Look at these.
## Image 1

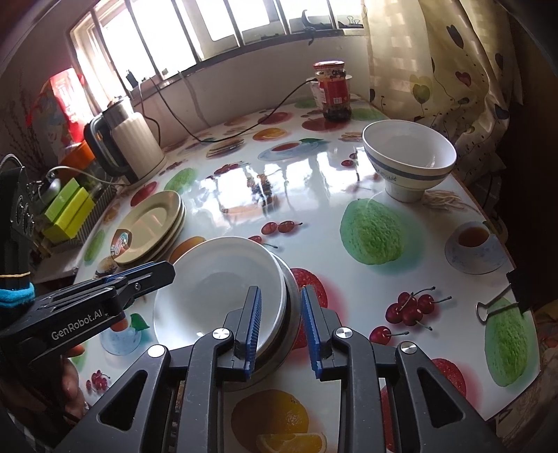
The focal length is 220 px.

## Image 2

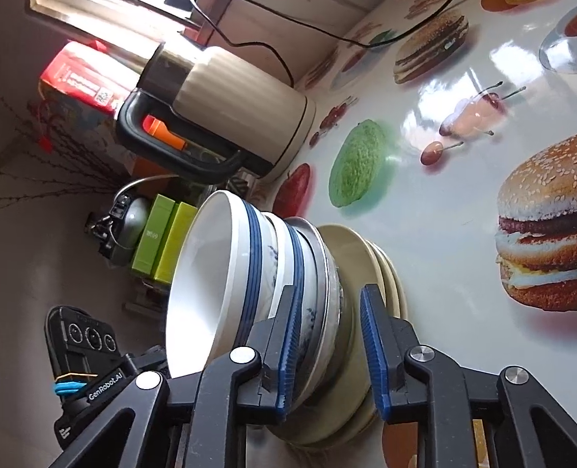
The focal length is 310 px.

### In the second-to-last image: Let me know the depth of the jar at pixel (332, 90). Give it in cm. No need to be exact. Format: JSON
{"result_cm": 35}

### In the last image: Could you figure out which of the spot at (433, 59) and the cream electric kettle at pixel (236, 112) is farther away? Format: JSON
{"result": "cream electric kettle at pixel (236, 112)"}

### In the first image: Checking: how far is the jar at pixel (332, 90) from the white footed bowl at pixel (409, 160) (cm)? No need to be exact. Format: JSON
{"result_cm": 25}

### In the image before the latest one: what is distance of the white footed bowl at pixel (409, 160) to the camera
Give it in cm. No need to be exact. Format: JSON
{"result_cm": 21}

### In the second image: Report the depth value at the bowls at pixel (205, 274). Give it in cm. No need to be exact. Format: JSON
{"result_cm": 21}

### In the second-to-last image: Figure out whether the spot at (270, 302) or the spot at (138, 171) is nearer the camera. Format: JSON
{"result": "spot at (270, 302)"}

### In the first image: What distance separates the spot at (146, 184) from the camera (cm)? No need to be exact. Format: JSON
{"result_cm": 46}

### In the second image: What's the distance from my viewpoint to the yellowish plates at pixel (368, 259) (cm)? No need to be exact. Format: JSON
{"result_cm": 16}

